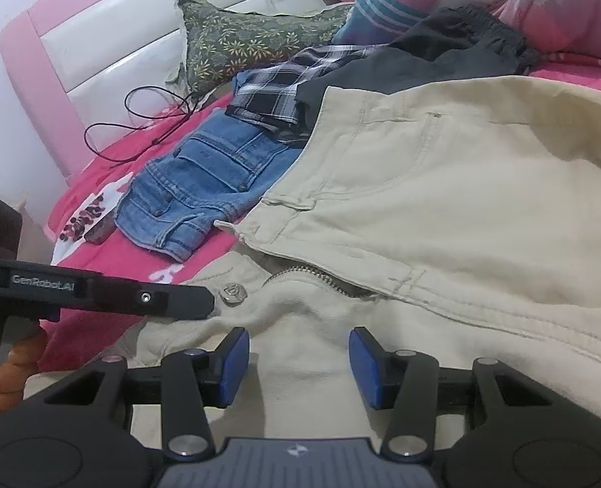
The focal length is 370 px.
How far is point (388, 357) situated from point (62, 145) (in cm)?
105.9

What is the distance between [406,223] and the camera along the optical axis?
0.218 metres

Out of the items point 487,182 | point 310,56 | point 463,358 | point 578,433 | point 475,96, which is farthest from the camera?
point 310,56

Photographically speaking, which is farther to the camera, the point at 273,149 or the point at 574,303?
the point at 273,149

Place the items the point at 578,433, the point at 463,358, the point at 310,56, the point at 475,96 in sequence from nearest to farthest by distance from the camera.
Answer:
1. the point at 578,433
2. the point at 463,358
3. the point at 475,96
4. the point at 310,56

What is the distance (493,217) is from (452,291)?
69 millimetres

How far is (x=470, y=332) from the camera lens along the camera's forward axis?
5.17 inches

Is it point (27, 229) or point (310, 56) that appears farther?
point (27, 229)

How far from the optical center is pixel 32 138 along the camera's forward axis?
0.847 m

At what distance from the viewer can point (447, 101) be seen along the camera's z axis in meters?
0.286

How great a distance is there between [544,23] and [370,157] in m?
0.325

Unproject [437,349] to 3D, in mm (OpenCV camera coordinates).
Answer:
(52, 39, 130)

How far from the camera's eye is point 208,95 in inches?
30.50

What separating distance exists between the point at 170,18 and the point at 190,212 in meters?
0.860

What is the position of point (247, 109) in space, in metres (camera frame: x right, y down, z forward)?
(-0.057, -0.145, 0.385)

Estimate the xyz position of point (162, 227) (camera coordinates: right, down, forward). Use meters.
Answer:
(-0.129, -0.016, 0.334)

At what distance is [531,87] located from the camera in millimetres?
219

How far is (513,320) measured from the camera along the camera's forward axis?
13.2 centimetres

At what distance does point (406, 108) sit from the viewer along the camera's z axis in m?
0.303

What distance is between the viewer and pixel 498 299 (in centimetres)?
14.5

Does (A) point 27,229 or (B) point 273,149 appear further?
(A) point 27,229

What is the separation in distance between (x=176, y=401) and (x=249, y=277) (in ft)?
0.512

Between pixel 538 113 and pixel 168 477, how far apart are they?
29.3cm
